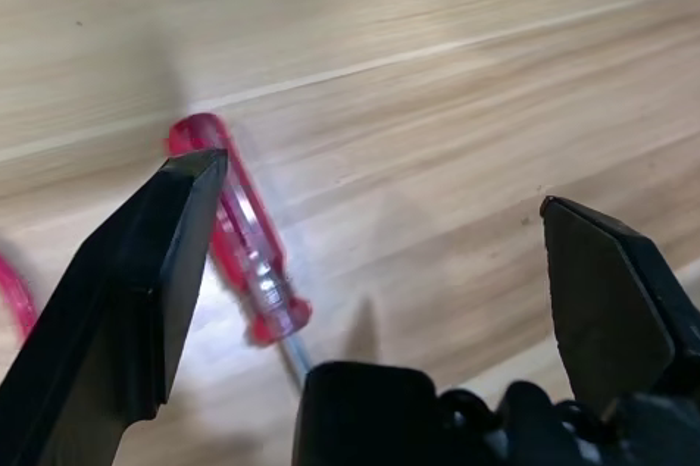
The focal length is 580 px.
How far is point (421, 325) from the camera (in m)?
0.217
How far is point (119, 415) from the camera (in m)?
0.081
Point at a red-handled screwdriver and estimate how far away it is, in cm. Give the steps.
Pixel: (244, 241)
Edges: (218, 263), (276, 236)
Span in pixels = √((276 − 218)² + (263 − 236)²) = 64 px
True span ≈ 2.2 cm
Depth = focal length × true span / span in pixels = 580 × 2.2 / 64 = 19.9 cm
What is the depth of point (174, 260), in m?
0.084
